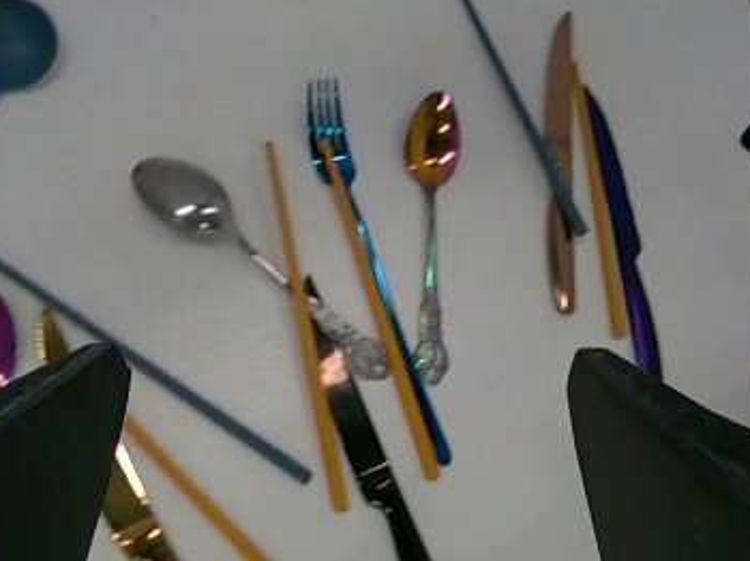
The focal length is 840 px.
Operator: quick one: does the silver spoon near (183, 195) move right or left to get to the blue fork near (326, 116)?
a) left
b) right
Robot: b
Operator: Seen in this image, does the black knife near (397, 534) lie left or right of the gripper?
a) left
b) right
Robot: b
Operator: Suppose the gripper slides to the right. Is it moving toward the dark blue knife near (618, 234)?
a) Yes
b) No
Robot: a
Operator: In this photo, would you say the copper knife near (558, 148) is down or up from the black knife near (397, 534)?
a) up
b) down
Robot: a
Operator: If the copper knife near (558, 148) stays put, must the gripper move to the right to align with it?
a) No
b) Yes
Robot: b
